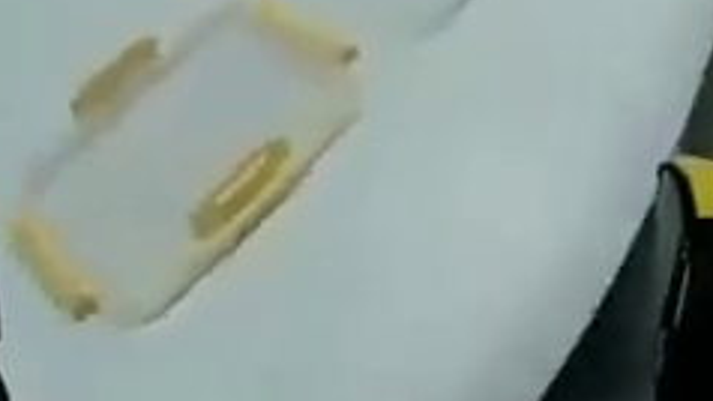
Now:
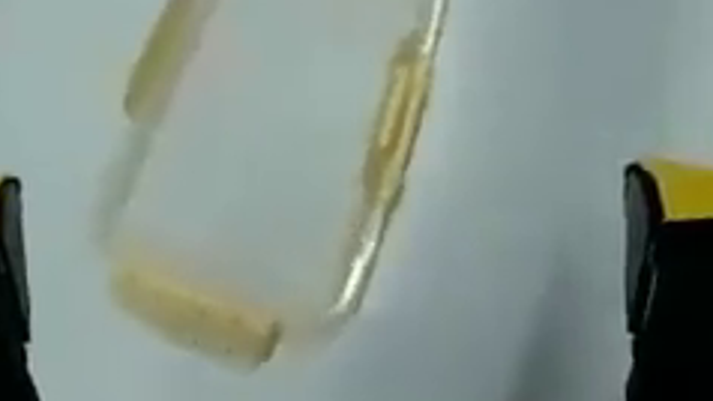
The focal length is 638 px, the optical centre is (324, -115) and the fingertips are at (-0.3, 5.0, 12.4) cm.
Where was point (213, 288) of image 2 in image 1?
[69, 256]
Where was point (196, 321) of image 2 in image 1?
[50, 272]
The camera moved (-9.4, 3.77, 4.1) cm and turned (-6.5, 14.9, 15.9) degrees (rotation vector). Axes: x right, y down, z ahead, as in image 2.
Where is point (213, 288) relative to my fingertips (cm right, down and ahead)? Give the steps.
Same point in image 1: (69, 256)
Lens distortion: too large to triangulate
Depth ≈ 20.0 cm
Right of the camera ≈ -4.1 cm
Down from the camera ≈ 15.0 cm
Offset = (right, down, depth) − fingertips = (-4.1, 15.0, 20.0) − (-0.3, 5.0, 12.4) = (-3.8, 10.0, 7.6) cm
If I closed now, would that point be between the fingertips? no
